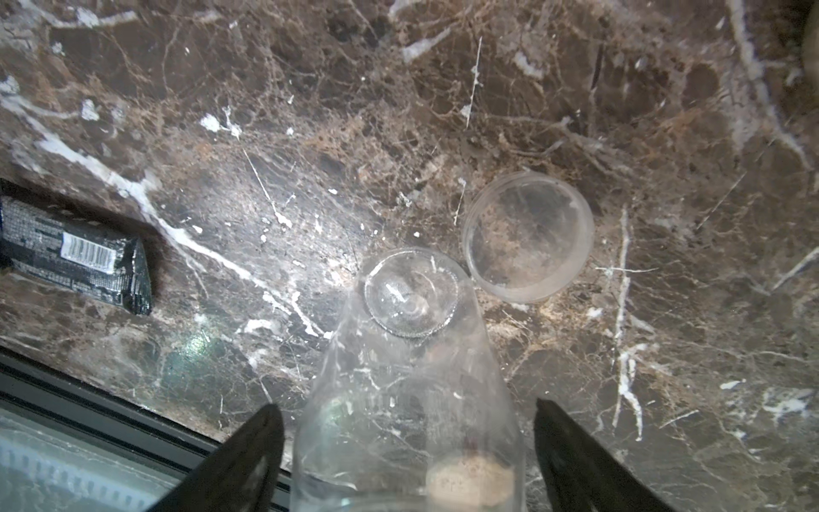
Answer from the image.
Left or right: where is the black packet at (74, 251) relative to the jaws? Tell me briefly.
Left, that's it.
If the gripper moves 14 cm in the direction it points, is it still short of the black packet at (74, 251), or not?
no
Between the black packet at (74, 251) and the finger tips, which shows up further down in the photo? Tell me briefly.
In the photo, the finger tips appear further down.
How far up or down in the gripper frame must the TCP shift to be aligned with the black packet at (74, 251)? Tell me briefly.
Nudge it 1.8 cm up.
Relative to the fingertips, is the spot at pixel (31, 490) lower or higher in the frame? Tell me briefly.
In the frame, the spot at pixel (31, 490) appears lower than the fingertips.
